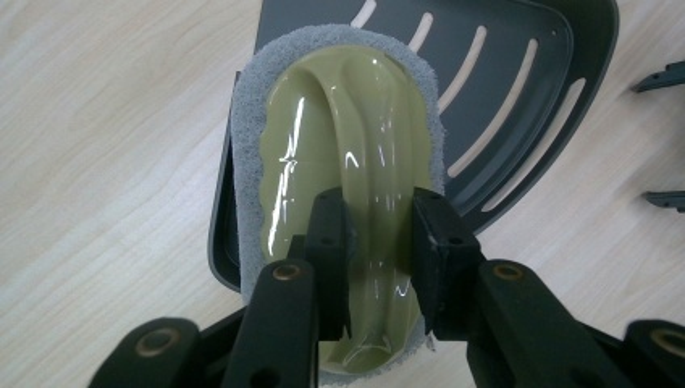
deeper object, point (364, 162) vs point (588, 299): point (588, 299)
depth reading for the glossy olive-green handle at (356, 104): 10.0 centimetres
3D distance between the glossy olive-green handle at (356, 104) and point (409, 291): 5.8 centimetres
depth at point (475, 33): 24.5 centimetres
